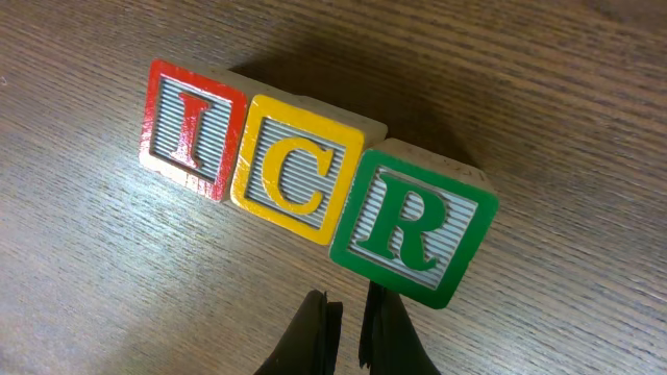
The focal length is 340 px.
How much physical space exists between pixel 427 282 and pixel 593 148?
56 mm

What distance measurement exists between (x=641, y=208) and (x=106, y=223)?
19.0 centimetres

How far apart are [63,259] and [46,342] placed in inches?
2.38

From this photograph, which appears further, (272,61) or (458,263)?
(272,61)

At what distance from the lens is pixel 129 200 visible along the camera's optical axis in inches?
5.56

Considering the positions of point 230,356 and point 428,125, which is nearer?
point 428,125

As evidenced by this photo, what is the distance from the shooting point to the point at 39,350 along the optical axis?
7.51 inches

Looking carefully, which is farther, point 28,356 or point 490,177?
point 28,356

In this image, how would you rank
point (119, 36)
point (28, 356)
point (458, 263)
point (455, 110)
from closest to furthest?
point (458, 263), point (455, 110), point (119, 36), point (28, 356)

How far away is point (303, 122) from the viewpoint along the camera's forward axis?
0.077m

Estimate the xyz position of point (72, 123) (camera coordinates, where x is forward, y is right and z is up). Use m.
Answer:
(0.142, -0.109, 0.027)

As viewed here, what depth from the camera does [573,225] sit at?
9.1 centimetres

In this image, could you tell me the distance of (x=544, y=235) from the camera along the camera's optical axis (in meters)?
0.094

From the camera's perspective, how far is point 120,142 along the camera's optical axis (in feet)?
0.445

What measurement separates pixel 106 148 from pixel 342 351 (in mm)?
125

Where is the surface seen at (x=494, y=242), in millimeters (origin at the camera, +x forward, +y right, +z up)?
(98, 48, -16)

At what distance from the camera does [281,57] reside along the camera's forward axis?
0.349ft

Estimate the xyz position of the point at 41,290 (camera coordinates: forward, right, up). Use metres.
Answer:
(0.177, -0.153, -0.055)

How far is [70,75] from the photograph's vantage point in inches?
5.37

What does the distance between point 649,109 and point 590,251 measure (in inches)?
1.50

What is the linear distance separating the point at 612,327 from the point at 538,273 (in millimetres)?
24

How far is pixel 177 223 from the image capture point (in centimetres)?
13.6

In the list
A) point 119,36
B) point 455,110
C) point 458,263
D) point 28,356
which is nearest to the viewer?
point 458,263
